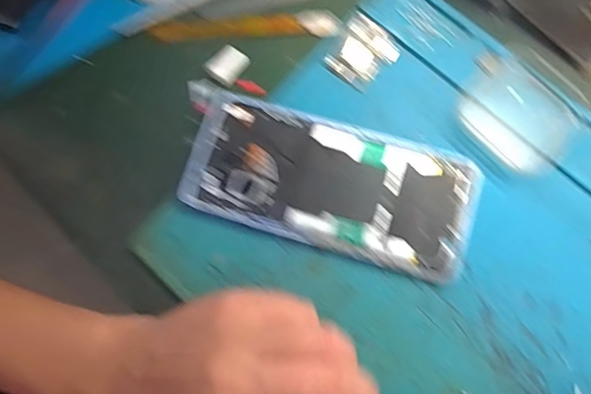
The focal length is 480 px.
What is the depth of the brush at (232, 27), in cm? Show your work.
Edge pixels: (148, 29), (338, 23)
True span across the line of sight ≈ 12.5 cm
Span in the image = √((338 − 148)² + (29 − 23)²) = 190 px
Depth = focal length × true span ÷ span in the image = 480 × 12.5 ÷ 190 = 31.6 cm
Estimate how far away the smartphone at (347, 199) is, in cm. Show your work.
Edge pixels: (194, 141), (470, 226)
True span across the line of sight ≈ 17.1 cm
Span in the image = √((470 − 194)² + (226 − 141)²) = 289 px
Depth = focal length × true span ÷ span in the image = 480 × 17.1 ÷ 289 = 28.4 cm
